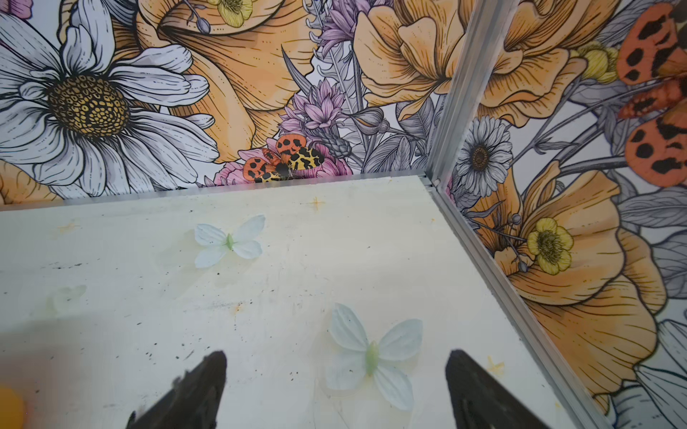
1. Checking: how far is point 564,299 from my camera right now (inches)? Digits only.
11.5
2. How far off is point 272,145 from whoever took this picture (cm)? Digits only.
43.3
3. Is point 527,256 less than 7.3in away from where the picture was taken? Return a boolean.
false
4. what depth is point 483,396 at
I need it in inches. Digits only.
2.7
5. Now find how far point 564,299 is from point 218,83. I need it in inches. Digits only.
21.1
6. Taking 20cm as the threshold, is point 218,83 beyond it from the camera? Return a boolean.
true
